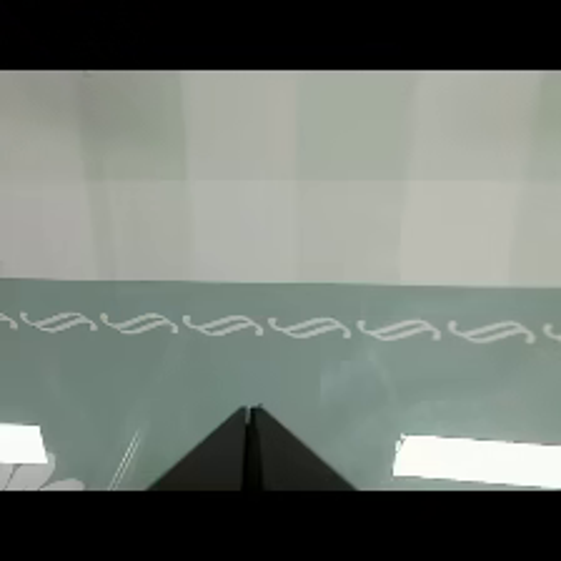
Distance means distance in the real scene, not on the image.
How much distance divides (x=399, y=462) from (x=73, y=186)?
193mm

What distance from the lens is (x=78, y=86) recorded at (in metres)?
0.219

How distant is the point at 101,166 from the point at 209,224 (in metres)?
0.049

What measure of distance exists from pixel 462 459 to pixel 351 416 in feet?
0.183

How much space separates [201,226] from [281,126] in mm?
51

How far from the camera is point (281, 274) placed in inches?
9.57

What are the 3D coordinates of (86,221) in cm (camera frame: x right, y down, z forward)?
(-6.6, -3.8, 24.2)

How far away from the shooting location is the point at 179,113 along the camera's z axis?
22.0 centimetres

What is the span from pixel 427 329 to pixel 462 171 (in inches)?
2.65

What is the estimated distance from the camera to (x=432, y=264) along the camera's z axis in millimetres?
235

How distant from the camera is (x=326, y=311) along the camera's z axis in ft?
0.814

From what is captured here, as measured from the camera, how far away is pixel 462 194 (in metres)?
0.222

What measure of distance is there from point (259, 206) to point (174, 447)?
12.9 centimetres

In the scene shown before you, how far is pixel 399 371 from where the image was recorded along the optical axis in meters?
0.256

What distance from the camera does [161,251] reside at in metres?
0.244

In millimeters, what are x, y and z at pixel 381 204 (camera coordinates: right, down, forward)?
(55, -43, 227)

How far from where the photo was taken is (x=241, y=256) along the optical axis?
242 mm

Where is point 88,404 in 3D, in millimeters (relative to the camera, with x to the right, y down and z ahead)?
(-76, 45, 280)
